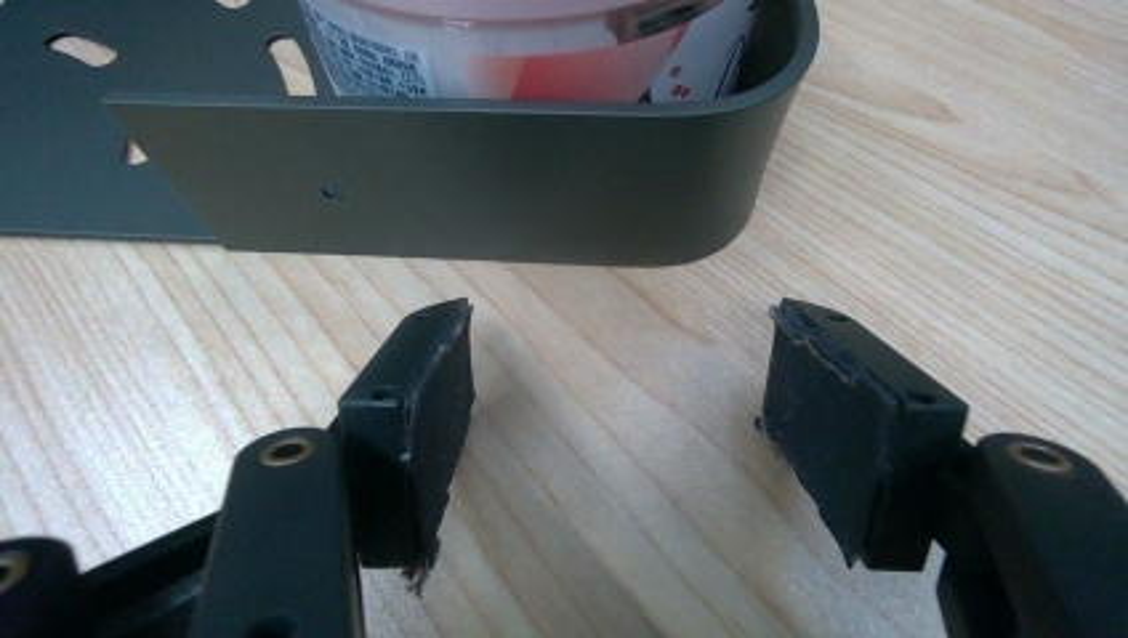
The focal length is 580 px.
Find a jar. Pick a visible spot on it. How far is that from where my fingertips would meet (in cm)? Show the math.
Where the fingertips would meet: pixel (608, 352), depth ≈ 11.2 cm
Jar: pixel (506, 51), depth ≈ 8.7 cm
Ahead = object depth − fingertip depth = 8.7 − 11.2 = -2.5 cm
Right of the fingertips ≈ -1.7 cm
Down from the fingertips ≈ -4.7 cm
Straight-line distance = √(ahead² + right² + down²) = √((-2.5)² + (-1.7)² + (-4.7)²) = 5.6 cm
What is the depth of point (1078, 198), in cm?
13.2
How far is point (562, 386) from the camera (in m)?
0.112
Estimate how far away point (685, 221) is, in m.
0.113
